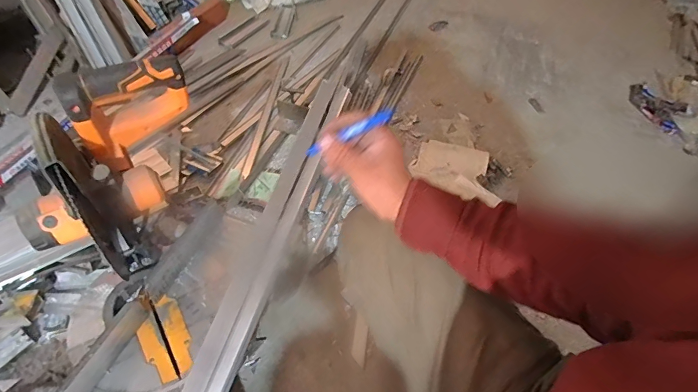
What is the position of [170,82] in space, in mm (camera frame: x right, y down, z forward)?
(-248, -156, 540)

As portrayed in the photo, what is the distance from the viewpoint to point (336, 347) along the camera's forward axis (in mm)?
839

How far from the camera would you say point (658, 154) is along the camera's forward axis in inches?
49.22

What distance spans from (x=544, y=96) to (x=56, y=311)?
167.0 cm

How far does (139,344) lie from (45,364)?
26.7cm

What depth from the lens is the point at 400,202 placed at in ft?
1.33

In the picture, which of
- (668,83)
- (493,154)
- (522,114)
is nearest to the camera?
(493,154)

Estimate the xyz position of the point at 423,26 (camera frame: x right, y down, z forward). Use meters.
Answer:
(0.369, -0.833, 1.967)

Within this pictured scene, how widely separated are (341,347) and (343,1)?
1.76 metres

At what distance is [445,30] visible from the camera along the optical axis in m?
1.92

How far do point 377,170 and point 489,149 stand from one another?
3.209 feet

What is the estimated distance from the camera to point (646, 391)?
0.20m

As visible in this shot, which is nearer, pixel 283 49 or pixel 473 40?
pixel 283 49

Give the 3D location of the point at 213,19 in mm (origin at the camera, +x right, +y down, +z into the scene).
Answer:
(-584, -760, 1702)

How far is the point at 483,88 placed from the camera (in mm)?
1555

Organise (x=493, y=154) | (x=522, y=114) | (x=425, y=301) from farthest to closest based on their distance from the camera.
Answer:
1. (x=522, y=114)
2. (x=493, y=154)
3. (x=425, y=301)

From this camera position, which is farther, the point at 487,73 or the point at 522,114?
the point at 487,73

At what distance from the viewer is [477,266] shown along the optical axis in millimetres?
398

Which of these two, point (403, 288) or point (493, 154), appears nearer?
point (403, 288)

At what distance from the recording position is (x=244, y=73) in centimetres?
149.9

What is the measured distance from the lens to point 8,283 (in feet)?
2.69

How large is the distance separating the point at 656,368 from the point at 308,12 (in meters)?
1.96

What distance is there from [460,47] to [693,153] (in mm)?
922
